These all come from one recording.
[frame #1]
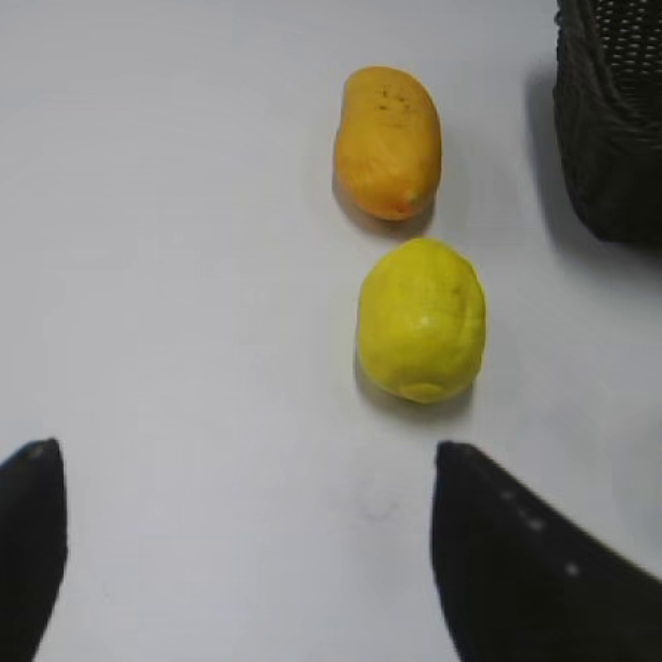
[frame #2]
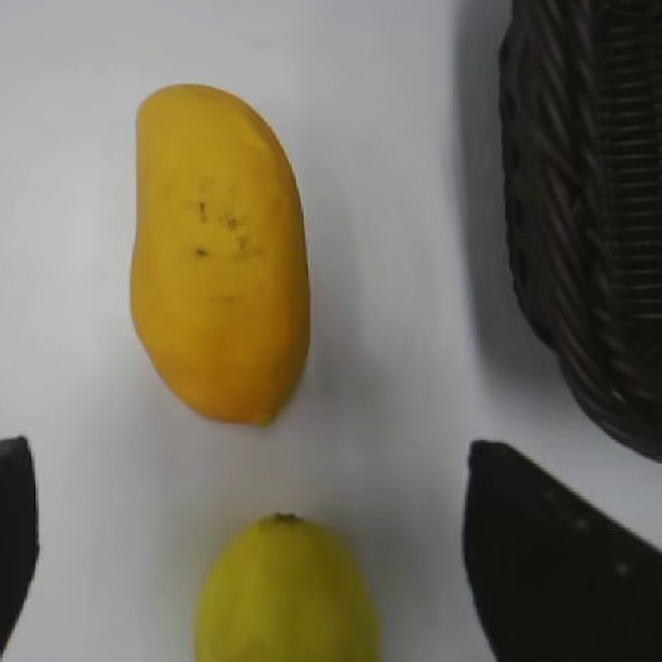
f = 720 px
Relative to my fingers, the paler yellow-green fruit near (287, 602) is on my right.
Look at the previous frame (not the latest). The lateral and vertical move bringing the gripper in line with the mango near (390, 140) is 3 in to the right and 0 in up.
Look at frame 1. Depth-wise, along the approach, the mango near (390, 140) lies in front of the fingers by 13 in.
